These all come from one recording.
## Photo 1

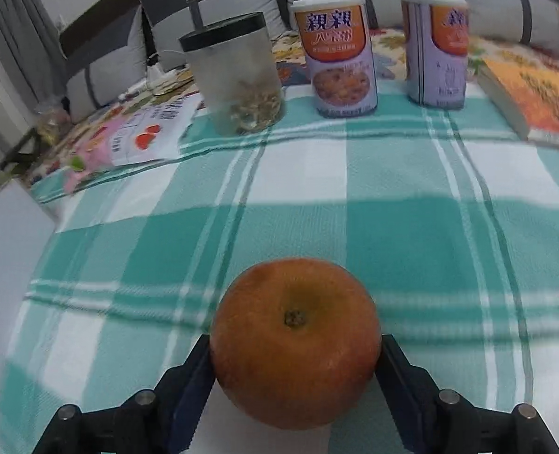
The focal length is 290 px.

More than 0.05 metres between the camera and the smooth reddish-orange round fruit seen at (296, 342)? yes
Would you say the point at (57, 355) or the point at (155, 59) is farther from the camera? the point at (155, 59)
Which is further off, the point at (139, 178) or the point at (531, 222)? the point at (139, 178)
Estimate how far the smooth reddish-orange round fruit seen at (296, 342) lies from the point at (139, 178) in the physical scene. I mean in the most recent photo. about 0.283 metres
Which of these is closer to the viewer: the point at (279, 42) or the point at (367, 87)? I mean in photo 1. the point at (367, 87)
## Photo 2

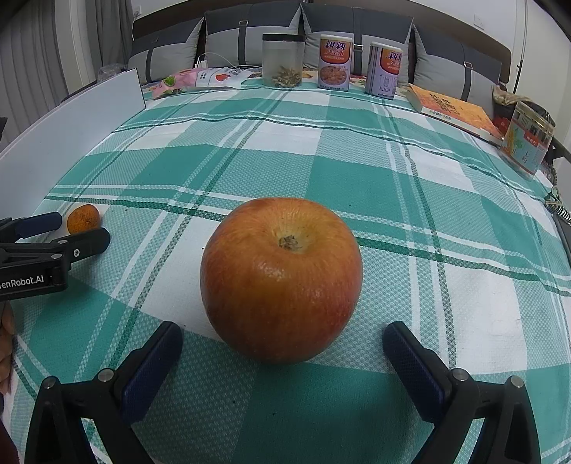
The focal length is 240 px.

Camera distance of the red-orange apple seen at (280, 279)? about 0.070 metres
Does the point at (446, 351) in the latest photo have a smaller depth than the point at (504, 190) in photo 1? yes
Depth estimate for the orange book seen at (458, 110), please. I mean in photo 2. about 0.359 metres
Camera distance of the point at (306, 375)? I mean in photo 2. about 0.092 metres
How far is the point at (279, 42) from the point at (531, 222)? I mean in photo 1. about 0.957 metres
